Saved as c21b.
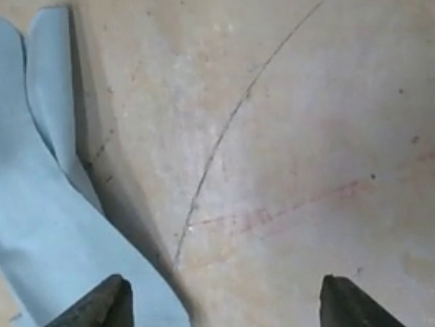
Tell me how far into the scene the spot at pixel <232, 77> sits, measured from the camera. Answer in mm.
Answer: About 180 millimeters.
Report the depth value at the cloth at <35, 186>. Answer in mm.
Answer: Somewhere near 203 millimeters.
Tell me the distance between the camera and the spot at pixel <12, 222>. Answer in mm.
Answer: The camera is 214 millimeters from the spot at pixel <12, 222>.
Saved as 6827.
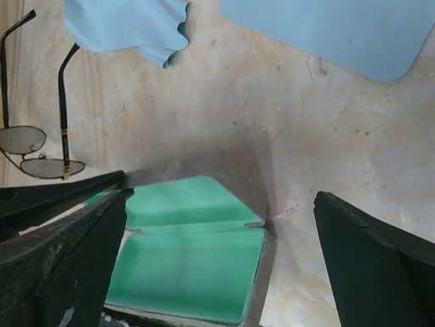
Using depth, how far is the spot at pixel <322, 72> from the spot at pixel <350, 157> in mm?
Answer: Around 52 millimeters.
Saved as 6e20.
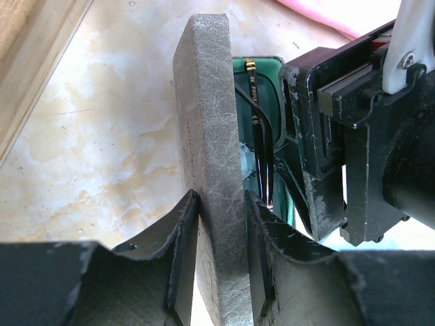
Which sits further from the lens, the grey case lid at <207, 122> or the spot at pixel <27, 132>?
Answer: That's the spot at pixel <27, 132>.
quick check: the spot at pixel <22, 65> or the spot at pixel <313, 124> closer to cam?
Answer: The closer one is the spot at pixel <313, 124>.
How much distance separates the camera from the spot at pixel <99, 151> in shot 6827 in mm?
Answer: Around 355 millimeters.
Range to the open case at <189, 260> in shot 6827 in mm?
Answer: 260 millimeters or so.
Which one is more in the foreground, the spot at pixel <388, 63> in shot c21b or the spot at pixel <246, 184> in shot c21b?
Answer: The spot at pixel <388, 63> in shot c21b is in front.
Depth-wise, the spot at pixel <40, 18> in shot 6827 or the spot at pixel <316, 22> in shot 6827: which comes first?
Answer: That would be the spot at pixel <316, 22> in shot 6827.
